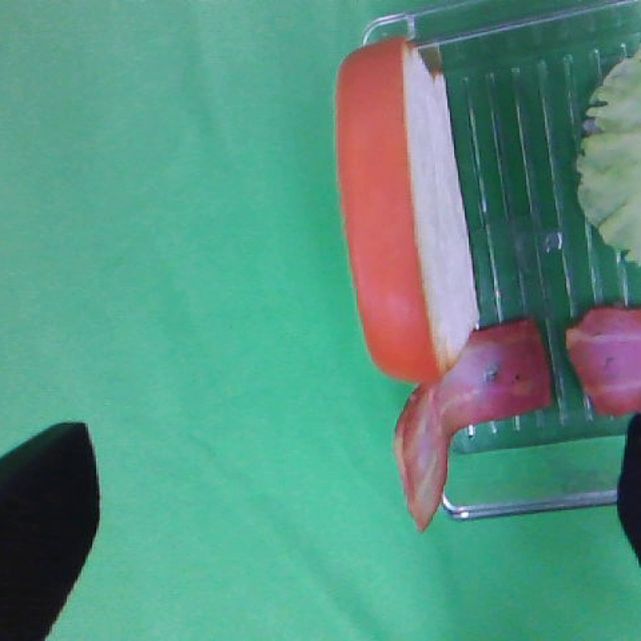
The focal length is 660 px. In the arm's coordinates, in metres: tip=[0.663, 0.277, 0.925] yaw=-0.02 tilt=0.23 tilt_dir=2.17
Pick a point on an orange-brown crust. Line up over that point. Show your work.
Orange-brown crust: at (370, 92)
Going straight down, the gripper lands at: (382, 368)
Error right in the picture ≈ -0.005 m
Error up in the picture ≈ 0.073 m
Picture right, in the arm's axes = (cos(yaw), sin(yaw)) = (cos(-0.02), sin(-0.02)) = (1.000, -0.020)
Picture up, in the arm's axes = (-sin(yaw), cos(yaw)) = (0.020, 1.000)
Move = error right × picture right + error up × picture up = -0.005 × (1.000, -0.020) + 0.073 × (0.020, 1.000) = (-0.004, 0.073) m
Target = tip + move = (0.663, 0.277) + (-0.004, 0.073) = (0.659, 0.350) m
Length of the move = √((-0.004)² + 0.073²) = 0.073 m
Already lined up (within 0.02 m)? 0.073 ≥ 0.02, so no
